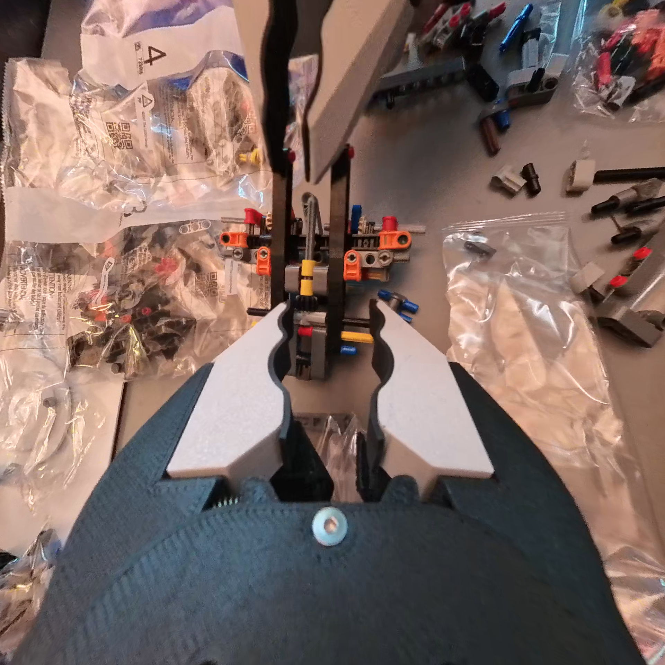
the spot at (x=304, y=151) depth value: 12cm
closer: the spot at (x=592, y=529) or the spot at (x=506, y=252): The spot at (x=592, y=529)
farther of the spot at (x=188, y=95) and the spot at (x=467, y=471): The spot at (x=188, y=95)
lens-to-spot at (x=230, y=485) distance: 6cm
